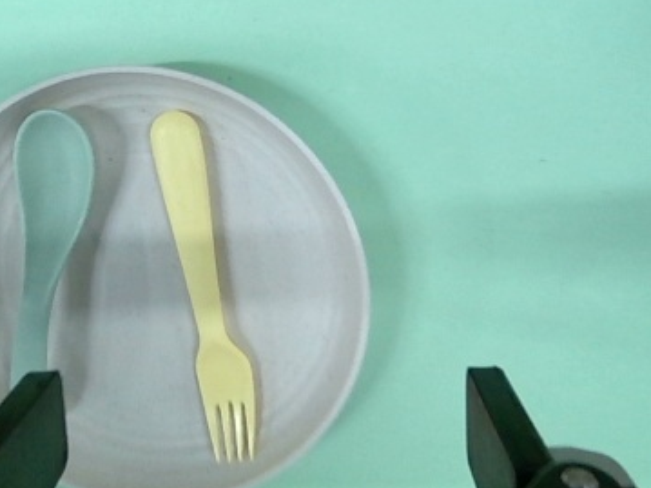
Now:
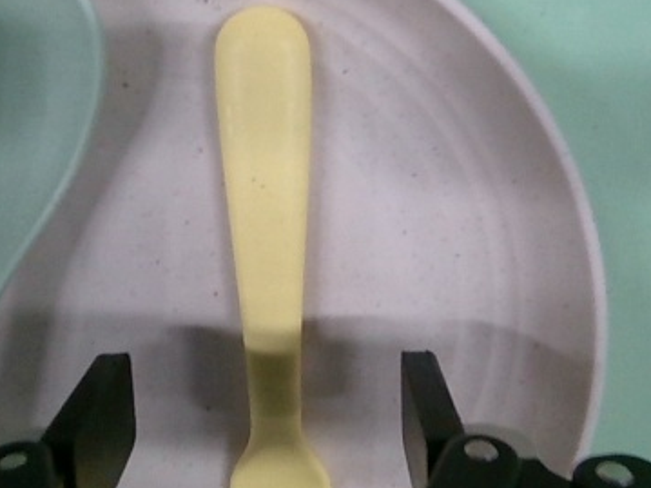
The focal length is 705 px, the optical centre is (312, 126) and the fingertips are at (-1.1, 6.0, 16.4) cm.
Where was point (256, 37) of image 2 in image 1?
[170, 129]
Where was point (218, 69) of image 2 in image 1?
[154, 148]
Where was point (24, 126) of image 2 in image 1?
[60, 190]
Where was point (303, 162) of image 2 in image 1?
[204, 189]
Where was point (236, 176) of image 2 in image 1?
[170, 202]
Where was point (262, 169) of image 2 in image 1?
[180, 195]
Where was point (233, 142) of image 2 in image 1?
[166, 184]
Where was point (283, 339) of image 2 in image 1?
[205, 281]
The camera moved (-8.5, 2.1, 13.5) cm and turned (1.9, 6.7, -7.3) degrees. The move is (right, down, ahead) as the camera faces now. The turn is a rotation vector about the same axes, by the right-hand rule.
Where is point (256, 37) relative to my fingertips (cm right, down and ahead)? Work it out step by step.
In image 1: (170, 129)
Lens distortion: small
With the camera's turn undone = (170, 129) rotated by (-1.9, -6.7, 7.3) degrees = (81, 129)
Parallax in x = 81 - 256 = -175 px
Pixels from centre = 81 - 312 = -231 px
Depth = (focal length * move right - pixels from centre * move ahead) / parallax = (705 * (-8.5) - (-231) * 13.5) / (-175) = (-5992.5 - (-3118.5)) / (-175) = -2874 / (-175) = 16.4 cm
Right of the camera = (x - centre x) * depth / focal length = (256 - 312) * 16.4 / 705 = -1.3 cm
Down from the camera = (y - centre y) * depth / focal length = (37 - 126) * 16.4 / 705 = -2.1 cm
From the fingertips = (right, down, depth) - fingertips = (-1.3, -2.1, 16.4) - (-1.1, 6.0, 16.4) = (-0.2, -8.1, 0.0) cm
Between the fingers? no
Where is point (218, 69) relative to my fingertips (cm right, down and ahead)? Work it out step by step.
In image 1: (154, 148)
Lens distortion: small
With the camera's turn undone = (154, 148) rotated by (-1.9, -6.7, 7.3) degrees = (62, 146)
Parallax in x = 62 - 218 = -156 px
Pixels from centre = 62 - 312 = -250 px
Depth = (focal length * move right - pixels from centre * move ahead) / parallax = (705 * (-8.5) - (-250) * 13.5) / (-156) = (-5992.5 - (-3375)) / (-156) = -2617.5 / (-156) = 16.8 cm
Right of the camera = (x - centre x) * depth / focal length = (218 - 312) * 16.8 / 705 = -2.2 cm
Down from the camera = (y - centre y) * depth / focal length = (69 - 126) * 16.8 / 705 = -1.4 cm
From the fingertips = (right, down, depth) - fingertips = (-2.2, -1.4, 16.8) - (-1.1, 6.0, 16.4) = (-1.1, -7.4, 0.4) cm
Between the fingers? no
